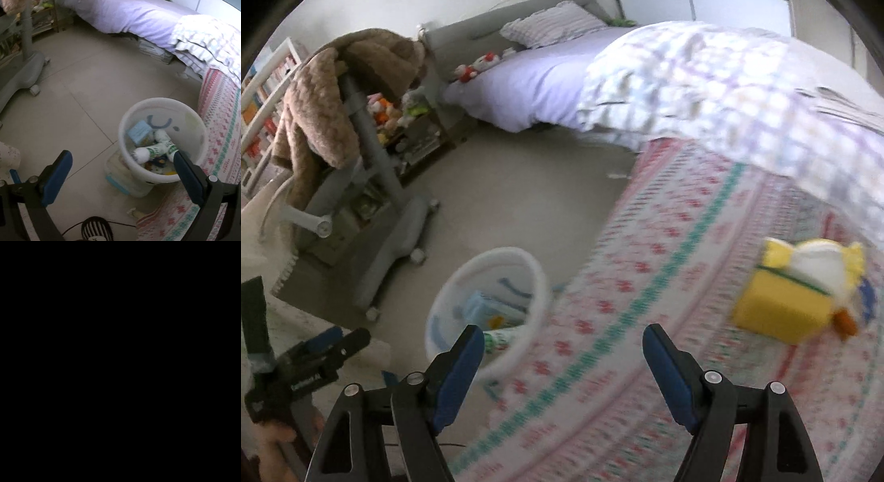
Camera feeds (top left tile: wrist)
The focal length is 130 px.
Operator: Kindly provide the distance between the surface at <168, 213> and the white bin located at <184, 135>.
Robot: I get 20.0 centimeters.
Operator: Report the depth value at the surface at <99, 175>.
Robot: About 46.2 centimeters.
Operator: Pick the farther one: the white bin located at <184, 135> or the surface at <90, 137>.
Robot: The farther one is the surface at <90, 137>.
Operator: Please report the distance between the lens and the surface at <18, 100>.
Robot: I'd say 59.1 centimeters.
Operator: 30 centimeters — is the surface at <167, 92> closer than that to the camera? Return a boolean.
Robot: False
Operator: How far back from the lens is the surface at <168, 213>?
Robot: I'd say 18.3 centimeters.
